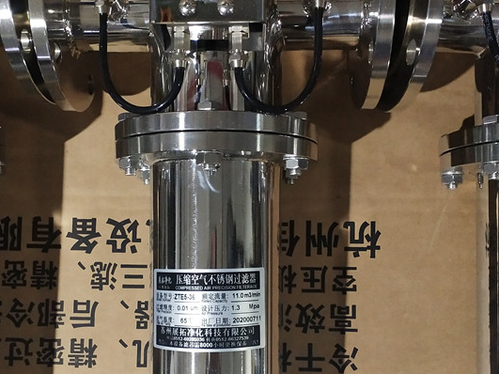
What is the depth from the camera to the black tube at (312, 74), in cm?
48.1
